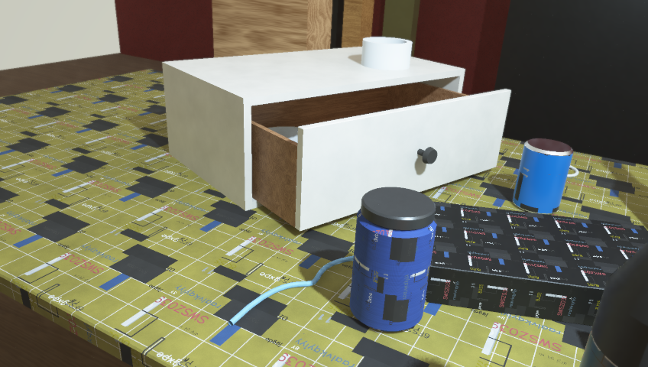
### How far away from the viewer does the can @ [542, 176] sit?
about 81.0 cm

### What's the z-distance of the jar @ [392, 258] from the camera?
about 51.1 cm

### Please tell me the depth of the surface at [351, 354] as seen from the camera.
about 52.0 cm

